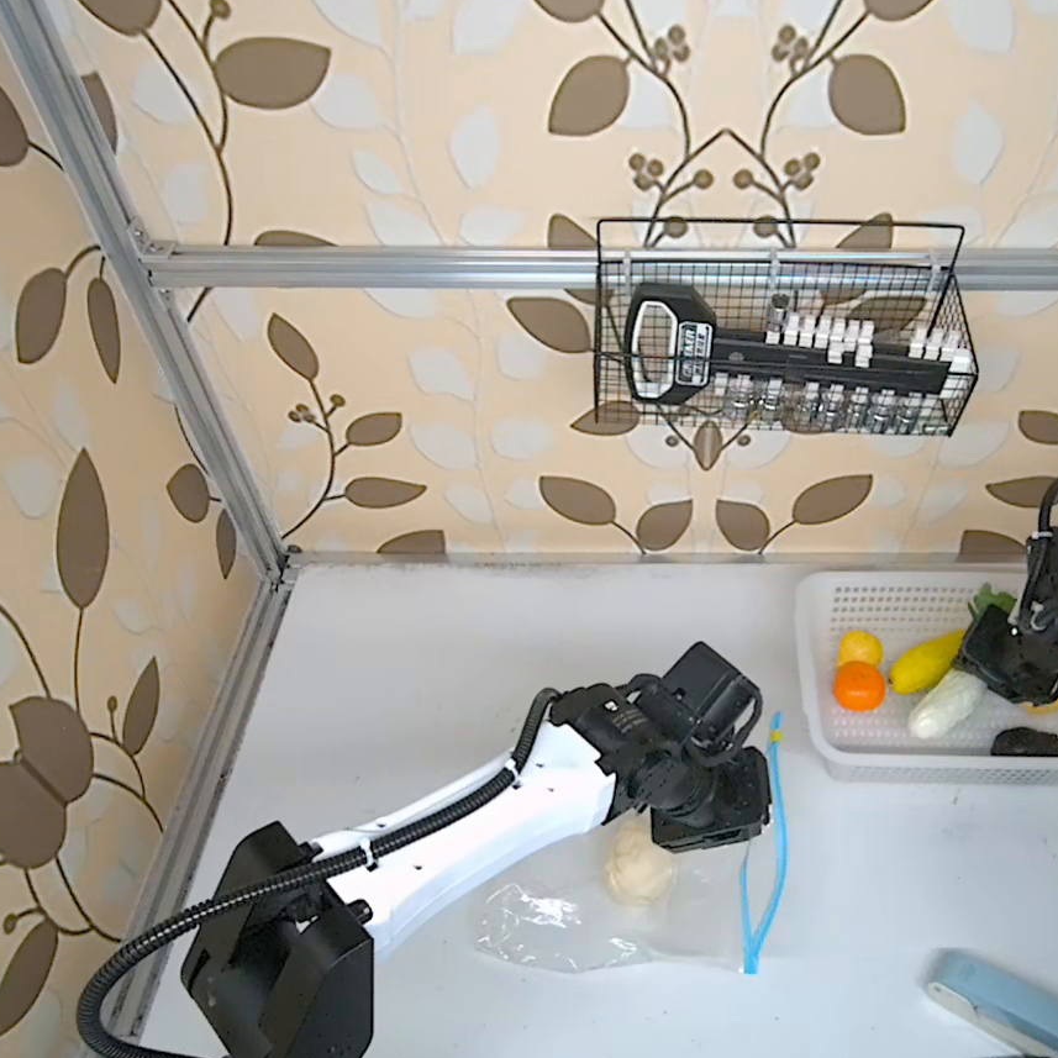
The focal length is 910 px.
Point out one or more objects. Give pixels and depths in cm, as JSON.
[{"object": "clear zip bag blue zipper", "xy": [625, 894], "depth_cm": 89.3}, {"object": "beige potato toy", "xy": [640, 872], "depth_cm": 88.4}, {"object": "orange toy fruit", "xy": [857, 685], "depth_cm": 105.0}, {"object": "small yellow lemon toy", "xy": [858, 646], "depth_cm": 107.8}, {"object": "aluminium frame", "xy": [164, 273], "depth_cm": 93.0}, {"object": "black tool in wire basket", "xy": [675, 351], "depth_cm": 85.9}]
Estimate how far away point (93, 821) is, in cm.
89.5
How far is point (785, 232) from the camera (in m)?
0.923
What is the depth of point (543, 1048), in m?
0.837
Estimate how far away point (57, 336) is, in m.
0.842
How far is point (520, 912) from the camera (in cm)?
90.1
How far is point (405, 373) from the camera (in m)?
1.043
